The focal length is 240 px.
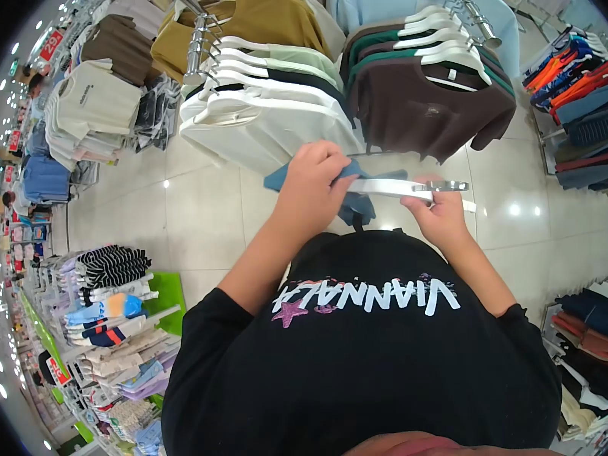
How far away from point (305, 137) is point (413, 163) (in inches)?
41.99

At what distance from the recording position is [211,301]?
33.7 centimetres

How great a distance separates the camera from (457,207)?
27.8 cm

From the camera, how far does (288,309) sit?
0.799 ft

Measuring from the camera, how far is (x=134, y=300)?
114.7 centimetres

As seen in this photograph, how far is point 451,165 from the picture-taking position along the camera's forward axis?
1354 millimetres

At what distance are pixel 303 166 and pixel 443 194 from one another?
0.197 metres

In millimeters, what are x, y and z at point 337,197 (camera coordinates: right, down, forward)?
(43, -40, 299)

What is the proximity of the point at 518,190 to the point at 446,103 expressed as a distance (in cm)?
125.8

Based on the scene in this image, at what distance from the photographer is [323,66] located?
1.755ft

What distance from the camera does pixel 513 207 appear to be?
111.1 centimetres

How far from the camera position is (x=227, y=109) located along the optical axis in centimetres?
58.4

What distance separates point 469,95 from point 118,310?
6.230 ft

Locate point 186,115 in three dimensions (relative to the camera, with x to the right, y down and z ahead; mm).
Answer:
(-349, -332, 568)

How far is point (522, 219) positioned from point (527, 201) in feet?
0.508

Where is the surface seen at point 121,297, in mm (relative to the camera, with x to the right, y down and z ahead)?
(-1147, 419, 1078)

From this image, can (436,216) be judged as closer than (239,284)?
Yes

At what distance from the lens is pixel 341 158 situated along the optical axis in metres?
0.293

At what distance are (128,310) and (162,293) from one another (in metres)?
0.970
